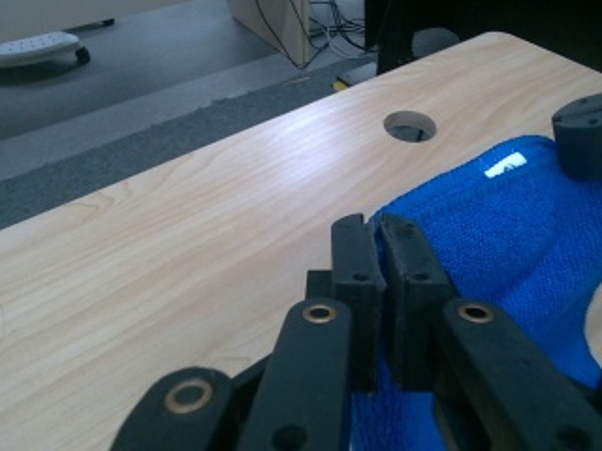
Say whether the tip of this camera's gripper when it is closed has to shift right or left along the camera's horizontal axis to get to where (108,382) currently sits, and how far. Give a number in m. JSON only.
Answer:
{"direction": "left", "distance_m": 0.121}

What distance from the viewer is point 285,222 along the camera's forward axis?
0.978ft

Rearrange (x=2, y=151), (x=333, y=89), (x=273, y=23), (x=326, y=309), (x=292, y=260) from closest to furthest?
(x=326, y=309) < (x=292, y=260) < (x=2, y=151) < (x=333, y=89) < (x=273, y=23)

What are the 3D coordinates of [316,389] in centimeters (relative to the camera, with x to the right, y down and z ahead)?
(0.2, 2.2, 5.4)

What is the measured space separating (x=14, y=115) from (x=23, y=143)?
6.94 inches

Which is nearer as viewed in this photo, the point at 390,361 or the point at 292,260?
the point at 390,361

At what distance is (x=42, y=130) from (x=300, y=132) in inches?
51.22

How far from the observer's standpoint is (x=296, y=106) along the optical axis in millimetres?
1427

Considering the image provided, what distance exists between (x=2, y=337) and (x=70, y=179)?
3.550 feet

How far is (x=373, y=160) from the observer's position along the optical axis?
342 millimetres

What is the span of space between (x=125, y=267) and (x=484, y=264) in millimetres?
234

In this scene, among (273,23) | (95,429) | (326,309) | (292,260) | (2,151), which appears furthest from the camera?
(273,23)

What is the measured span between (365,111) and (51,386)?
321 millimetres

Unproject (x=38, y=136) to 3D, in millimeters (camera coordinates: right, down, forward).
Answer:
(-821, -281, 1336)

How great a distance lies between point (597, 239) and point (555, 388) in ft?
0.384

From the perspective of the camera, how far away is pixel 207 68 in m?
1.597

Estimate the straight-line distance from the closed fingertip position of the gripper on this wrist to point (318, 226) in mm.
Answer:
183

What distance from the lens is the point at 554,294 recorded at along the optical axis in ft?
0.419

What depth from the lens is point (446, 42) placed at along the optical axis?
1.553 m

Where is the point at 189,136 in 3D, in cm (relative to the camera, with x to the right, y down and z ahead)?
(-35.1, -28.3, 131.9)

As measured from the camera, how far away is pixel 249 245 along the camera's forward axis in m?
0.286

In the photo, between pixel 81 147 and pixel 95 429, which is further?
pixel 81 147

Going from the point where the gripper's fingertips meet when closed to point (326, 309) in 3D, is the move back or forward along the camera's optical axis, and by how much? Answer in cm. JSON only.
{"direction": "back", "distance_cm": 4.1}

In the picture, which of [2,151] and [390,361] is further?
[2,151]

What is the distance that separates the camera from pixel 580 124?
13.1 centimetres

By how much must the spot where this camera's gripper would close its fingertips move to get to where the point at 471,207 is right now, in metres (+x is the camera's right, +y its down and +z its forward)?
(0.033, -0.013, 0.007)

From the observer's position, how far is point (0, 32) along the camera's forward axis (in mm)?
1090
